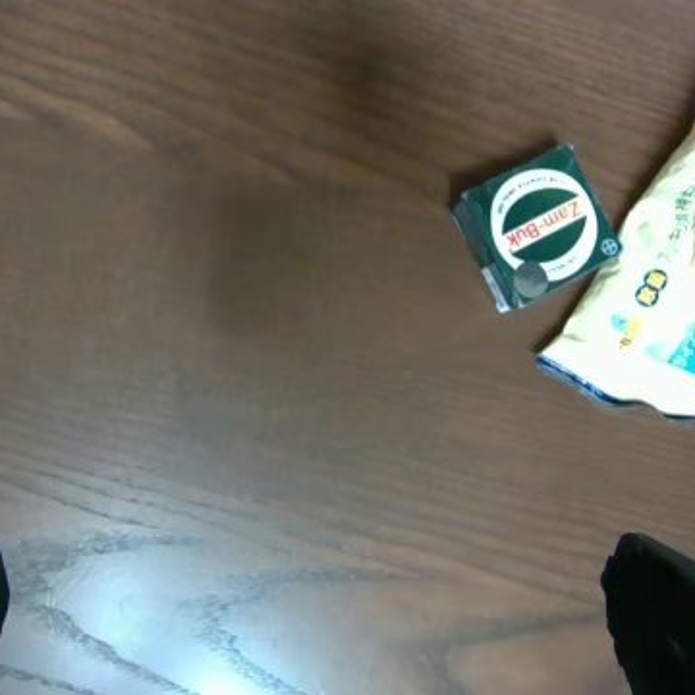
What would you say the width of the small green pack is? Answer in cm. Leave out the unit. 6.7
